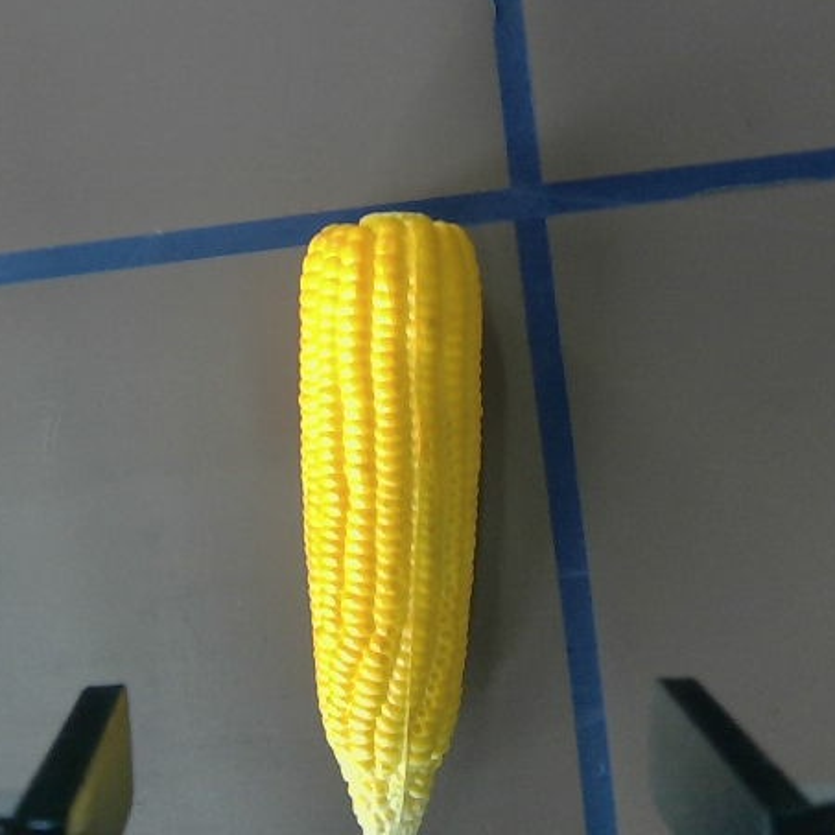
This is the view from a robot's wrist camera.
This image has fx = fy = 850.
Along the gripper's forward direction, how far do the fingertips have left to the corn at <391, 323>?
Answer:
Around 73 millimeters forward.
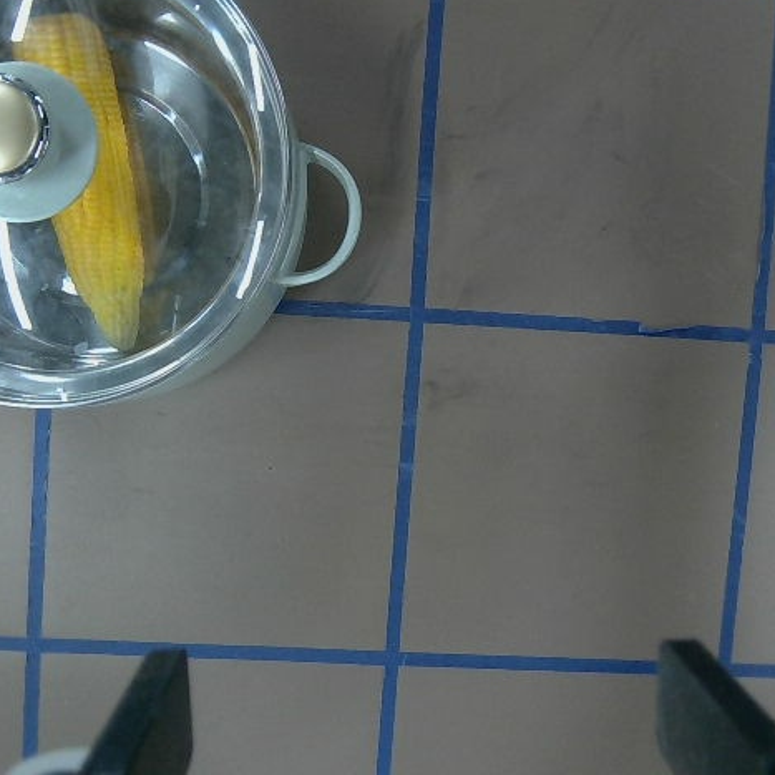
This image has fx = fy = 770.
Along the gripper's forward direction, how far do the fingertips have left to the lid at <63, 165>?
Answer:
Around 183 millimeters forward.
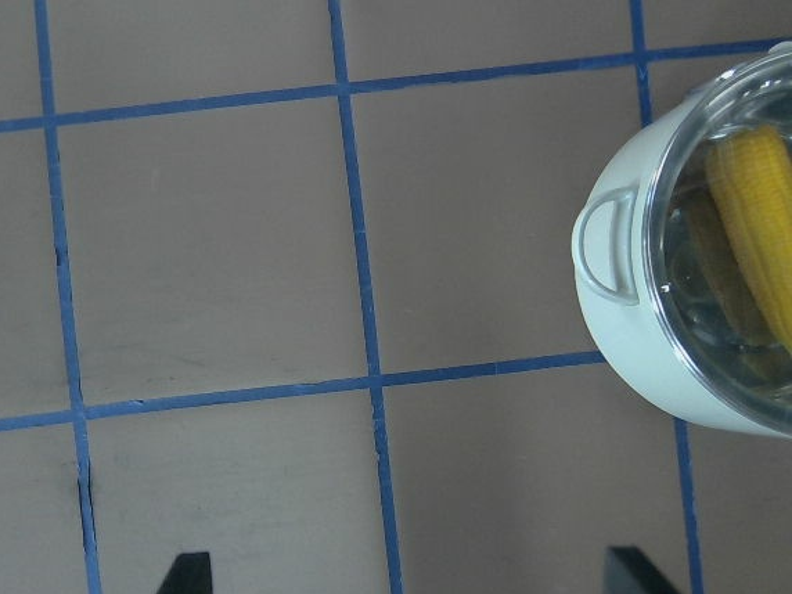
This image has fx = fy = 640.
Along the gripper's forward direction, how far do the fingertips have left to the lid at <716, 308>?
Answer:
Around 305 millimeters forward.
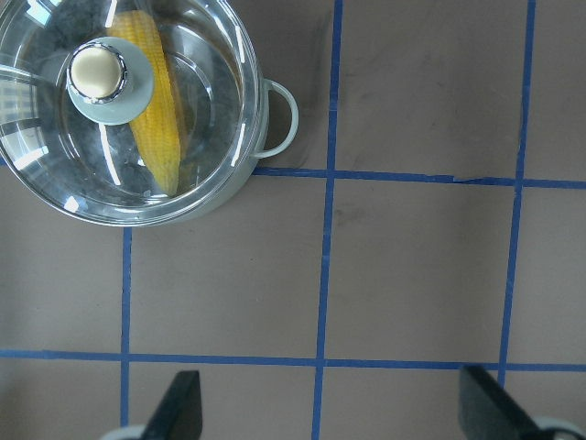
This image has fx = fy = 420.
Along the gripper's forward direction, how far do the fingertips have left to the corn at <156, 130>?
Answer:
Around 267 millimeters forward.
